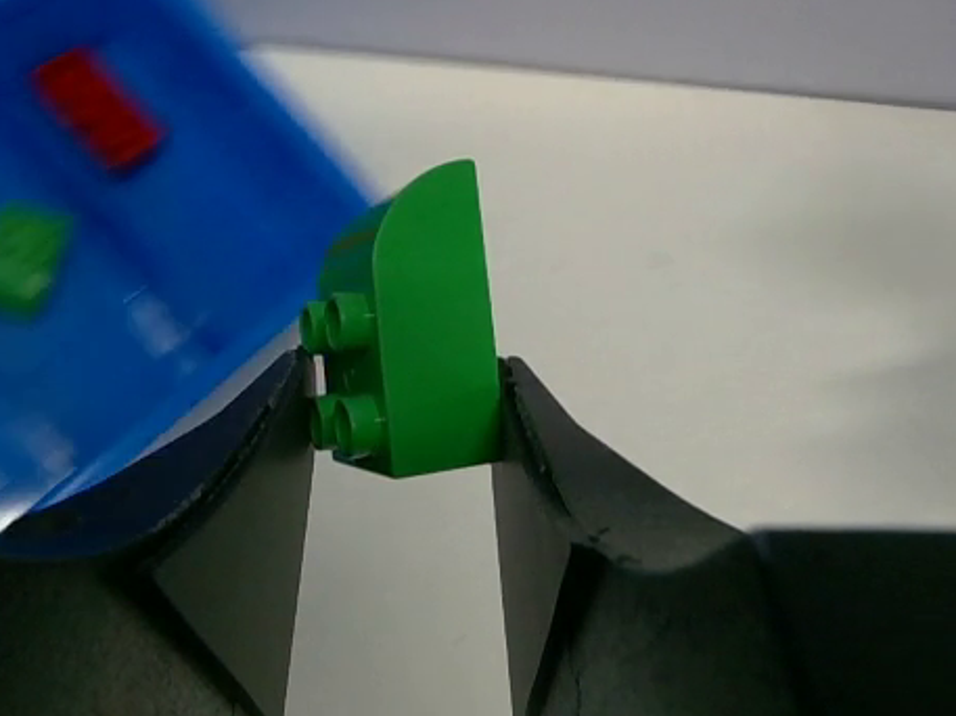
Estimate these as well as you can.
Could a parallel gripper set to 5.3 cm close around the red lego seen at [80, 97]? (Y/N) Y
